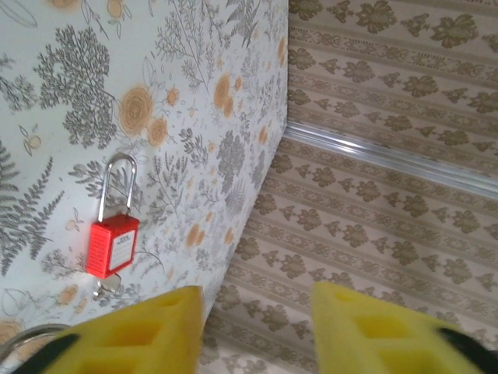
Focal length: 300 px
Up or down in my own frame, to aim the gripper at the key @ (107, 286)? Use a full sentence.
In gripper coordinates, pointing straight at the key @ (107, 286) requires the gripper to move down.
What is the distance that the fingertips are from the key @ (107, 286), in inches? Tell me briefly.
Straight-line range from the fingertips to the key @ (107, 286): 9.1 in.
